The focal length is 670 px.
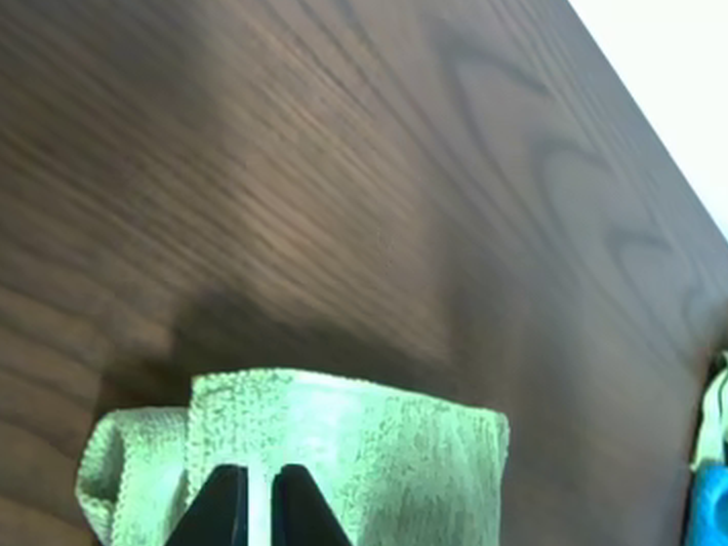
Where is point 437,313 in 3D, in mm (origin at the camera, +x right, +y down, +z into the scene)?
(31, 18, 308)

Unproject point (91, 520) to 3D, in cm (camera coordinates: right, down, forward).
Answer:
(-7.5, 6.8, 17.5)

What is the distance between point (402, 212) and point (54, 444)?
0.561 ft

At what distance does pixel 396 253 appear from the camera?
28.6 cm

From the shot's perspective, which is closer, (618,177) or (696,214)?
(618,177)

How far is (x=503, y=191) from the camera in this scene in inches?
13.86

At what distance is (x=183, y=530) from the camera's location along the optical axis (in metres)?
0.070

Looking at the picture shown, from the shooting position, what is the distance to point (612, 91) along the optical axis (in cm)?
45.6

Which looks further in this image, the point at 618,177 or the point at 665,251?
the point at 665,251

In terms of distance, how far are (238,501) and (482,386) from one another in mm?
267

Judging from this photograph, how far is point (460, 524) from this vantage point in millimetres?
258

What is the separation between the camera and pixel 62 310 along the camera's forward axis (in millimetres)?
173

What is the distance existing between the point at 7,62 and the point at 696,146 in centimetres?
49.3

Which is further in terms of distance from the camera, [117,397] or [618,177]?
[618,177]

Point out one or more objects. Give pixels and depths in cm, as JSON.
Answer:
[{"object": "dark brown wooden table", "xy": [312, 136], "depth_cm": 24.9}]

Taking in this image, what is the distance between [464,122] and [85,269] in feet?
0.676

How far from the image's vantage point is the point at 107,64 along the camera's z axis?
0.602ft

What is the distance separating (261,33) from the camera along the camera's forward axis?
0.752 feet
